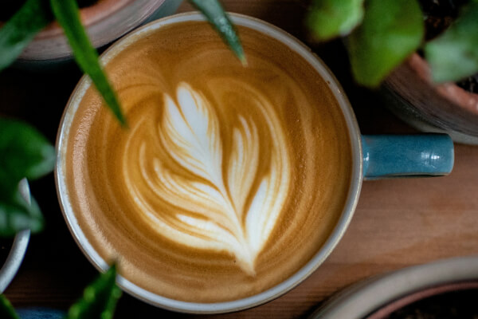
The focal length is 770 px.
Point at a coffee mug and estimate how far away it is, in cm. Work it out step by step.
Position in the image: (221, 166)
Endpoints: (58, 179), (450, 143)
Span in the image = √((450 - 58)² + (179 - 143)²) = 394 px
Real span ≈ 13.1 cm
Distance = focal length × real span / span in the image = 770 × 13.1 / 394 = 25.6 cm
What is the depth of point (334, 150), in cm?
25.6
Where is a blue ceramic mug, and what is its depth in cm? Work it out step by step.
Position in the image: (361, 147)
Endpoints: (58, 191), (450, 147)
Span in the image = √((450 - 58)² + (191 - 147)²) = 394 px
Real span ≈ 12.8 cm
Distance = focal length × real span / span in the image = 770 × 12.8 / 394 = 25.0 cm
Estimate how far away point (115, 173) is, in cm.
25.5
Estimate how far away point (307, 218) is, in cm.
25.6
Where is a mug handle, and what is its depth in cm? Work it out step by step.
Position in the image: (407, 155)
Endpoints: (363, 157), (453, 154)
Span in the image = √((453 - 363)² + (157 - 154)²) = 90 px
Real span ≈ 2.9 cm
Distance = focal length × real span / span in the image = 770 × 2.9 / 90 = 24.8 cm
